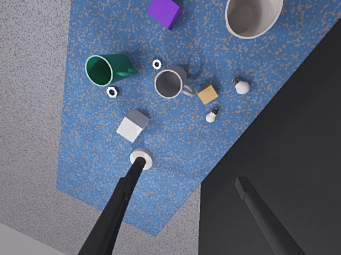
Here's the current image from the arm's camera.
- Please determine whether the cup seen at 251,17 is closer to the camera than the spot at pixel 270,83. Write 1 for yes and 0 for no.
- 1
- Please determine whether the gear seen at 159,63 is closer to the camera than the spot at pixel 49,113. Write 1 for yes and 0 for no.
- 1
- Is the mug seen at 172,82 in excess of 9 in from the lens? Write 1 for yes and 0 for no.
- 1
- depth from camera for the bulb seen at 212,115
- 45.0 cm
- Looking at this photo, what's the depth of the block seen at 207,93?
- 42.4 cm
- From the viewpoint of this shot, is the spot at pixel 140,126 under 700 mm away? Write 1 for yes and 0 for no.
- 1
